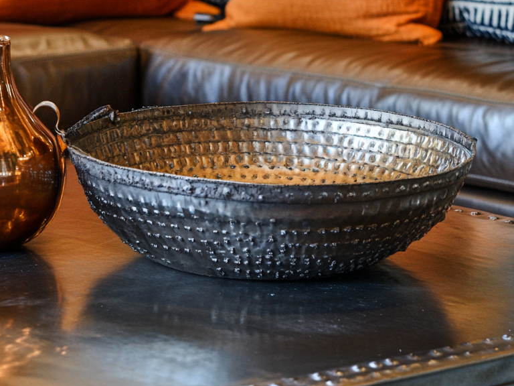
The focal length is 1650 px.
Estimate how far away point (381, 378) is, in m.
1.440
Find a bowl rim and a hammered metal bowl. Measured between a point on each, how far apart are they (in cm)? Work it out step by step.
Bowl rim: at (255, 187), depth ~ 154.2 cm
Hammered metal bowl: at (267, 185), depth ~ 154.4 cm
Gap across the image ~ 1.1 cm
Depth gap = 154.4 - 154.2 = 0.2 cm
Distance = sqrt(gap across the image**2 + depth gap**2) = sqrt(1.1**2 + 0.2**2) = 1.1 cm
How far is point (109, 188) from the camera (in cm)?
160.5
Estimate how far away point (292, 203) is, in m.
1.544
